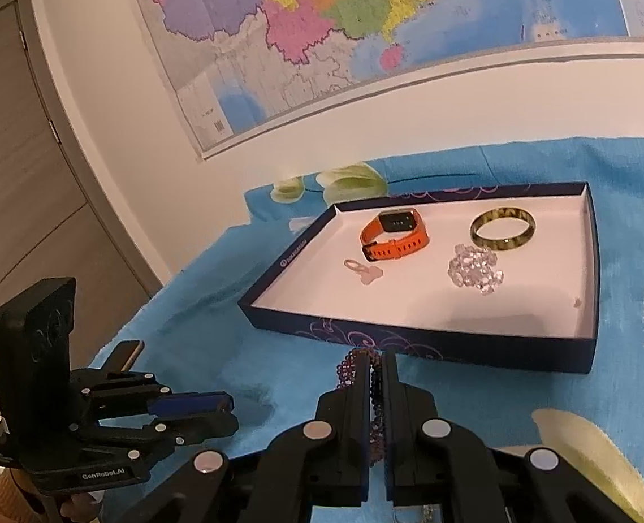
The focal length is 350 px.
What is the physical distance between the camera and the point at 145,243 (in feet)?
4.322

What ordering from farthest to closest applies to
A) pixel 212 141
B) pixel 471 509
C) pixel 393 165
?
pixel 212 141, pixel 393 165, pixel 471 509

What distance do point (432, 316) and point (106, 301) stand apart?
1350 millimetres

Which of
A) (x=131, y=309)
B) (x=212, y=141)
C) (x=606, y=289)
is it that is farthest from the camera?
(x=131, y=309)

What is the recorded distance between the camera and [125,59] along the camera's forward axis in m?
0.685

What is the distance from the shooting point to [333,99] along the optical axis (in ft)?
1.486

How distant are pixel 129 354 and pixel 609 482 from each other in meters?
0.500

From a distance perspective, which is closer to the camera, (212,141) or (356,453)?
(356,453)

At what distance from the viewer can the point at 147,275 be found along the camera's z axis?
52.95 inches

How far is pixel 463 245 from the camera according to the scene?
0.961 feet

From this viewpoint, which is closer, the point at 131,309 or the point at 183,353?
the point at 183,353

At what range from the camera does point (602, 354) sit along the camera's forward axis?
147 mm

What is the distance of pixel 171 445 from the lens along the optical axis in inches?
6.71

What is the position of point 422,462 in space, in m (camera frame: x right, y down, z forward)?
(0.021, 0.045, 0.066)

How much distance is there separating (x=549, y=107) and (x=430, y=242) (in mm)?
206

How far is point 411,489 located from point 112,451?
168 mm

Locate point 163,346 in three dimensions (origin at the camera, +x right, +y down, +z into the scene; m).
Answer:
(-0.199, 0.101, 0.389)

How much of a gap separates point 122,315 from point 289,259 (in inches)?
47.08

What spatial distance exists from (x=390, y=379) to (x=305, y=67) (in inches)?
18.47

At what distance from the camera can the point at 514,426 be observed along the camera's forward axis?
147 mm

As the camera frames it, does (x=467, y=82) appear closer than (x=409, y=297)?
No

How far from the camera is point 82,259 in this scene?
1123mm

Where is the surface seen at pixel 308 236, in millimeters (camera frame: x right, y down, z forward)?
(-15, -29, 403)
